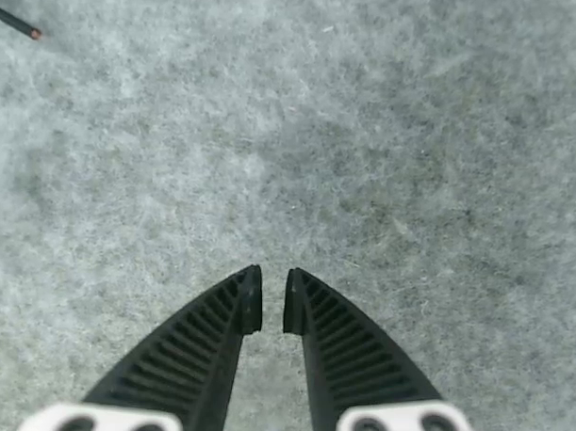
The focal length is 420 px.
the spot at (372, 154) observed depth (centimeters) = 14.3
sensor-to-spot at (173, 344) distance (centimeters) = 9.4
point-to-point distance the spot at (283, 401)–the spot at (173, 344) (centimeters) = 8.2
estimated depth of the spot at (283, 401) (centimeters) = 16.0
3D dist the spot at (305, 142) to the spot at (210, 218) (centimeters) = 4.2
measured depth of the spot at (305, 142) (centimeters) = 14.3
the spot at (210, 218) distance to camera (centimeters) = 14.8
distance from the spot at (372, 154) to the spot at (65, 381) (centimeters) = 13.9
